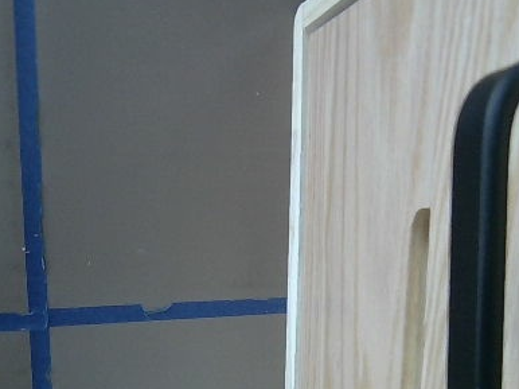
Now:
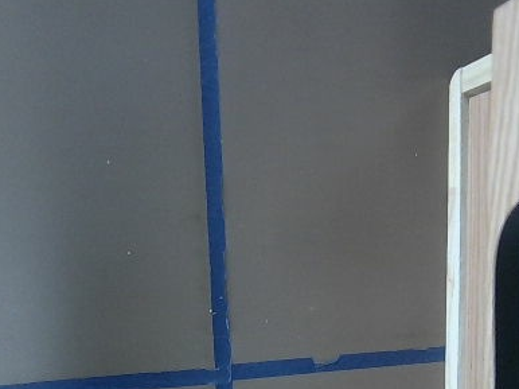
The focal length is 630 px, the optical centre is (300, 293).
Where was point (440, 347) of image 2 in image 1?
[281, 298]
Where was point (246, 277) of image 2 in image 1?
[65, 214]
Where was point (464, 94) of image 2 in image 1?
[305, 30]
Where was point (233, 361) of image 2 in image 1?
[49, 305]
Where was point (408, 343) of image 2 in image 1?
[246, 293]
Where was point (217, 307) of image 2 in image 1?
[31, 245]
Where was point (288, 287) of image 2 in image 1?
[113, 227]
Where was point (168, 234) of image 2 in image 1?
out of view
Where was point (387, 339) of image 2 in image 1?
[224, 288]
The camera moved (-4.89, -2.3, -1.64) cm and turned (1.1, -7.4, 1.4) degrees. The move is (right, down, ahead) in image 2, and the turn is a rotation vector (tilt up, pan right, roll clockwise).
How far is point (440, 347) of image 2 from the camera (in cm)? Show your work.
In image 1: (281, 298)
Lens distortion: small
With the camera's turn undone = (281, 298) rotated by (-1.1, 7.4, -1.4) degrees = (363, 310)
Disparity in x = 363 - 440 = -77 px
Pixels from centre = 363 - 300 = 63 px
Depth = (focal length * move right - pixels from centre * move ahead) / disparity = (630 * (-4.89) - 63 * (-1.64)) / (-77) = (-3080.7 - (-103.32)) / (-77) = -2977.38 / (-77) = 38.7 cm
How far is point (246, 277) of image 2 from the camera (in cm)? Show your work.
In image 1: (65, 214)
Lens distortion: small
With the camera's turn undone = (65, 214) rotated by (-1.1, 7.4, -1.4) degrees = (153, 234)
Disparity in x = 153 - 246 = -93 px
Pixels from centre = 153 - 300 = -147 px
Depth = (focal length * move right - pixels from centre * move ahead) / disparity = (630 * (-4.89) - (-147) * (-1.64)) / (-93) = (-3080.7 - 241.08) / (-93) = -3321.78 / (-93) = 35.7 cm
